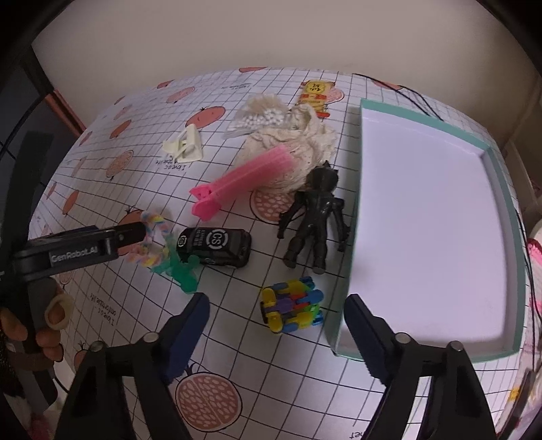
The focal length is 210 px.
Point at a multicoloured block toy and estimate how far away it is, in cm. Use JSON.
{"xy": [290, 304], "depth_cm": 12.8}
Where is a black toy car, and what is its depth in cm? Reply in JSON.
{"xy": [219, 246], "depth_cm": 16.0}
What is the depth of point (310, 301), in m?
0.129
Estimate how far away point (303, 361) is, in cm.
14.3
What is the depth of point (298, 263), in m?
0.176
